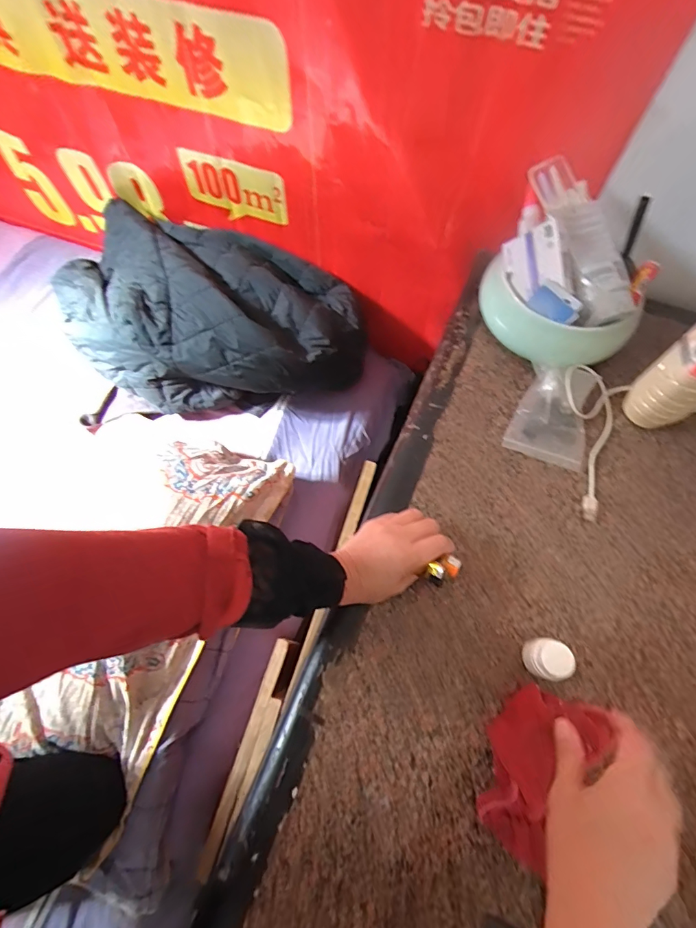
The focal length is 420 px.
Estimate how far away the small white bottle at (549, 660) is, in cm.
42.6
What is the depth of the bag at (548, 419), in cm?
55.2
